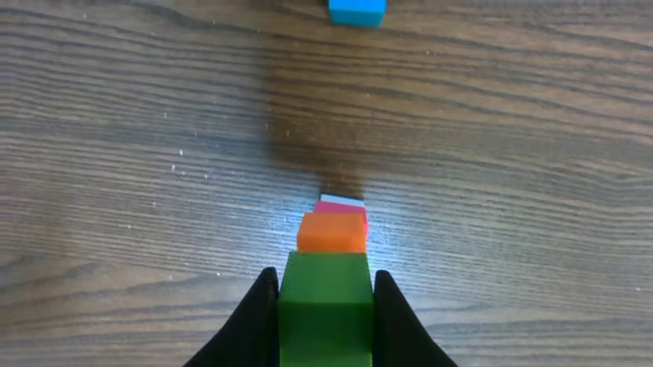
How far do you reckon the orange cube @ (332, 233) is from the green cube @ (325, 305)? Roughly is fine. It comes to 39 mm.
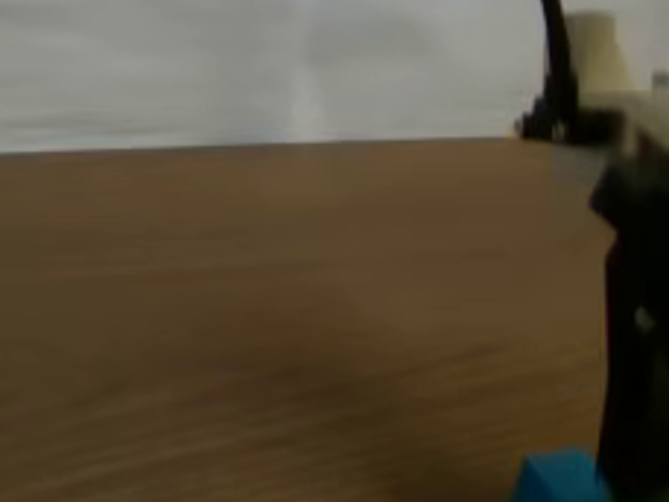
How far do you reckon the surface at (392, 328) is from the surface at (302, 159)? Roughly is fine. It comes to 212 mm.
